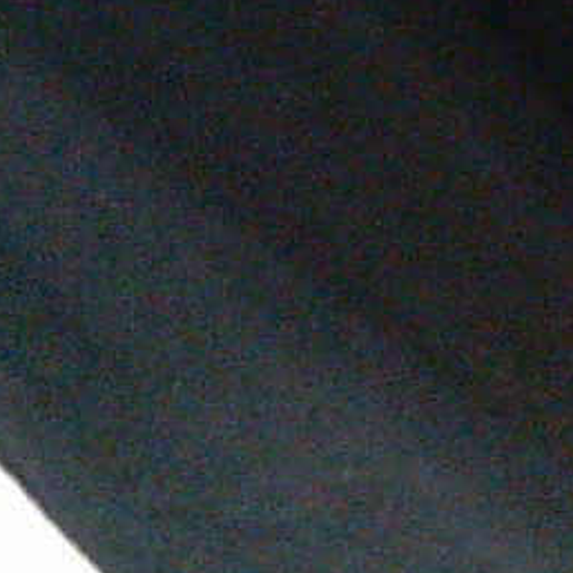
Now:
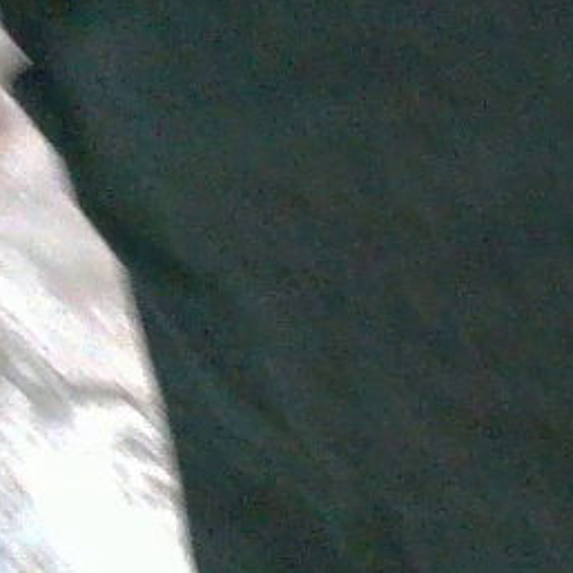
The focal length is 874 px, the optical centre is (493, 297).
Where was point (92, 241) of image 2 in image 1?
out of view
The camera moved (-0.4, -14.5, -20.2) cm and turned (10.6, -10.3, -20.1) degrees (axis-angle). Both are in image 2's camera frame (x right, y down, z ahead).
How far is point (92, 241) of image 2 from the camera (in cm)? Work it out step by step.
Match in image 1: out of view, so can't triangulate
Estimated depth ~ 38.6 cm
